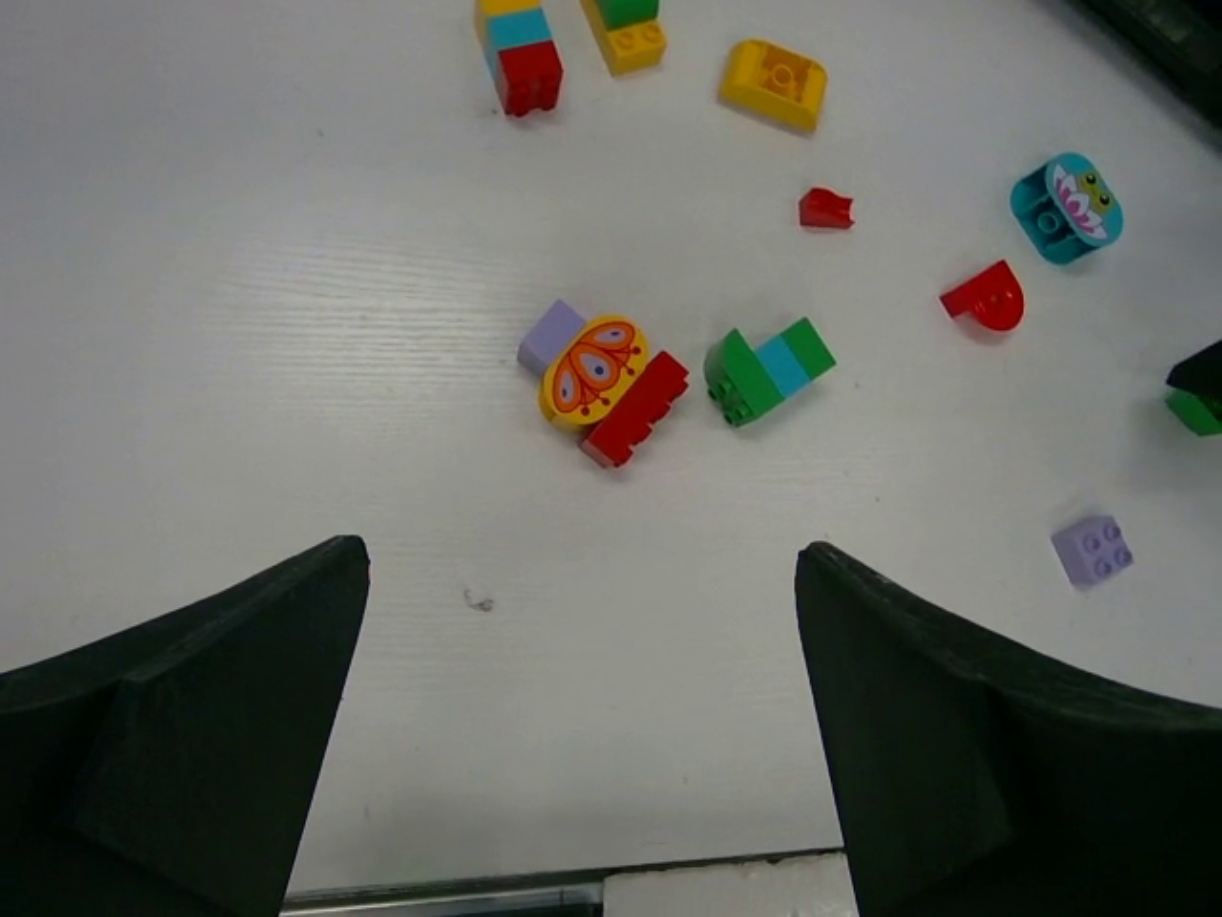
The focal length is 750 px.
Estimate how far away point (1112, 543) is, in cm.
43.9
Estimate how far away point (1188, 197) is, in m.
0.496
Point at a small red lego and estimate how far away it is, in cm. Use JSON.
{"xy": [821, 211], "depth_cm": 43.4}
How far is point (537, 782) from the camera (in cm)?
38.4
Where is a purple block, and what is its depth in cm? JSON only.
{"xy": [1093, 549], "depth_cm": 43.5}
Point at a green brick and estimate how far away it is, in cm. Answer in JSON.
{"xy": [745, 392], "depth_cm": 39.3}
